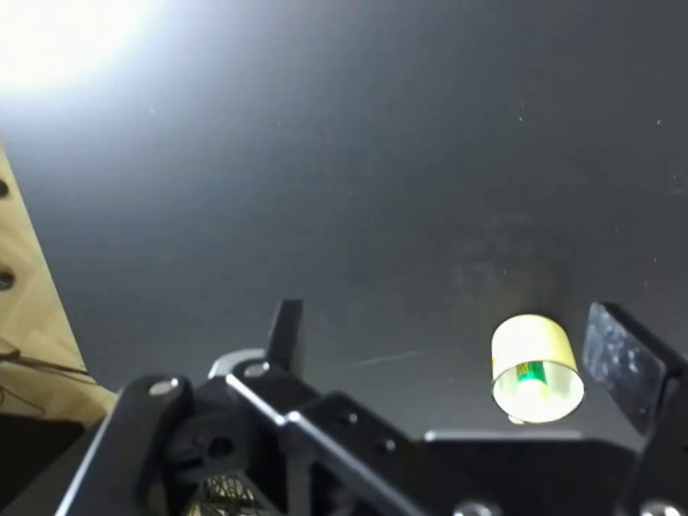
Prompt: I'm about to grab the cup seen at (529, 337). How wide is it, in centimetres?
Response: 8.4 centimetres

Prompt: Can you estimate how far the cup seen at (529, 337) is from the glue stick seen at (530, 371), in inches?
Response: 1.6 inches

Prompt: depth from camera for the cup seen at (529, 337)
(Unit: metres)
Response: 0.576 metres

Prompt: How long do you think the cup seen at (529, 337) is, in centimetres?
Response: 12.0 centimetres

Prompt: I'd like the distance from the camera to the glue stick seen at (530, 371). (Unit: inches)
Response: 21.8 inches

